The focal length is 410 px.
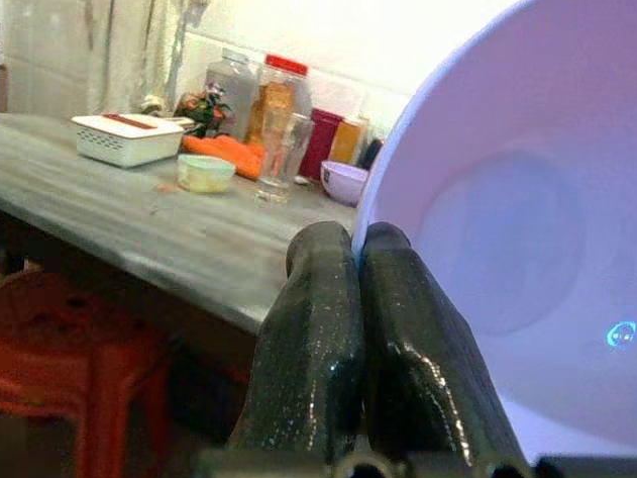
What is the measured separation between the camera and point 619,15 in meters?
0.086

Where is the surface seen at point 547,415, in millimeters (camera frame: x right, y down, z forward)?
(77, 60, 138)

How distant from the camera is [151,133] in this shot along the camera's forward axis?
0.685 metres

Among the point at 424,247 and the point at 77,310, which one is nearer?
the point at 424,247

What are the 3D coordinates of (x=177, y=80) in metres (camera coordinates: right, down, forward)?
(-0.402, -0.450, 1.149)

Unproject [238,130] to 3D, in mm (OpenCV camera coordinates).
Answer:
(-199, -269, 1011)

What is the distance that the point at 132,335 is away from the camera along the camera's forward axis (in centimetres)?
71.8

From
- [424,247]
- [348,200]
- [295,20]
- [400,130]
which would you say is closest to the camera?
[400,130]

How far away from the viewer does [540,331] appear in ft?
0.468

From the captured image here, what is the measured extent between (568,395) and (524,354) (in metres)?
0.020

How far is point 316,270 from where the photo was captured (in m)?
0.071

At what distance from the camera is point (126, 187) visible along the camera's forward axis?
22.56 inches

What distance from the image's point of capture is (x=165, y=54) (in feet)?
3.571

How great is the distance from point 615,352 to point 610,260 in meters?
0.032

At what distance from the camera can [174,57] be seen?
110.4 cm

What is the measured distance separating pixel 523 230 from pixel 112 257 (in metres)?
0.383

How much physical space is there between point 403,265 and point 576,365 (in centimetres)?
10.9

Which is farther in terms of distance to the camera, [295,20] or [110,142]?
[295,20]

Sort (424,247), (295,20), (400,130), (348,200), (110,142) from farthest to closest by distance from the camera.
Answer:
(295,20), (348,200), (110,142), (424,247), (400,130)

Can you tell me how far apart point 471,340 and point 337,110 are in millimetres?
1016

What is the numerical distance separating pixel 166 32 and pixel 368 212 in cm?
119.7

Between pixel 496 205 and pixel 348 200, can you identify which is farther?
pixel 348 200

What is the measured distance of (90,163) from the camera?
0.638 m
